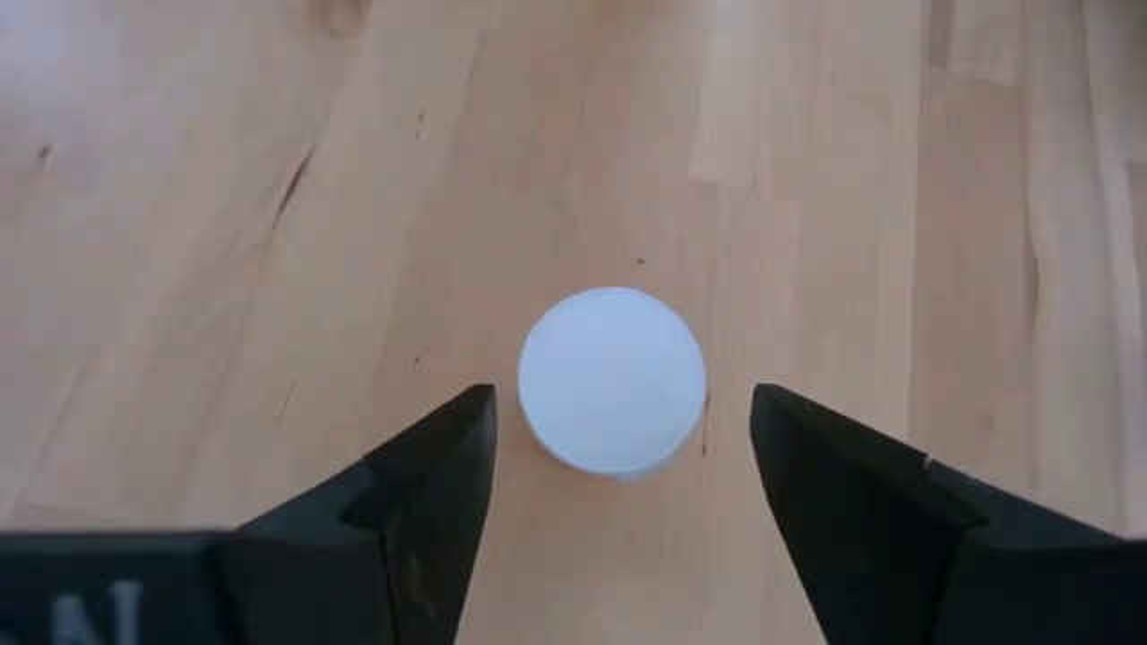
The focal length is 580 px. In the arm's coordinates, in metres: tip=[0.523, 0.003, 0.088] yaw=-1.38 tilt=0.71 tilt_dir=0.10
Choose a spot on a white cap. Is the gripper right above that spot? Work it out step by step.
White cap: pixel (612, 368)
Spot straight below the gripper: (610, 436)
Error right in the picture ~ 0.001 m
Error up in the picture ~ 0.015 m
Picture right, in the arm's axes = (cos(yaw), sin(yaw)) = (cos(-1.38), sin(-1.38)) = (0.190, -0.982)
Picture up, in the arm's axes = (-sin(yaw), cos(yaw)) = (0.982, 0.190)
Move = error right * picture right + error up * picture up = 0.001 * (0.190, -0.982) + 0.015 * (0.982, 0.190) = (0.015, 0.002) m
New position = tip + move = (0.523, 0.003) + (0.015, 0.002) = (0.538, 0.005) m
Length of the move = sqrt(0.015**2 + 0.002**2) = 0.015 m
Lined up (within 0.02 m)? 0.015 < 0.02, so yes
